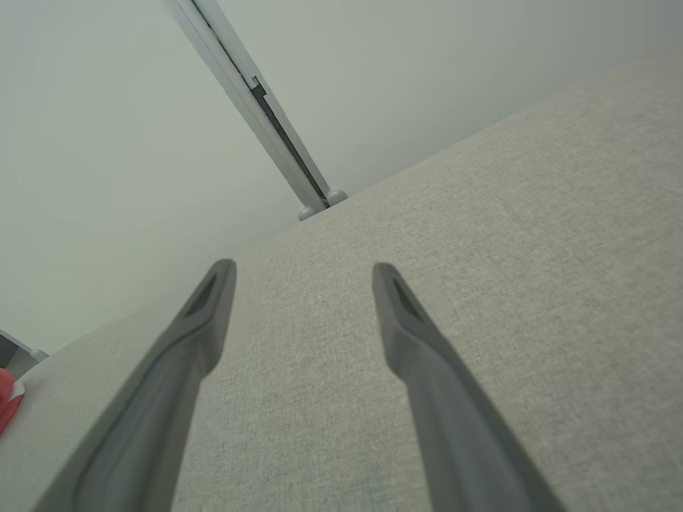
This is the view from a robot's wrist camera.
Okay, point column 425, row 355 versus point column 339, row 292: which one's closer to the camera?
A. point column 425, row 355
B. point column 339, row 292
A
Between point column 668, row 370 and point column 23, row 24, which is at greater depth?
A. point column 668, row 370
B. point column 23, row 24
B
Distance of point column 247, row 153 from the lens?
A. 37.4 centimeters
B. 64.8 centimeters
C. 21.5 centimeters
B
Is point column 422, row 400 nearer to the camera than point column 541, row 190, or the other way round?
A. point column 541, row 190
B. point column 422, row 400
B
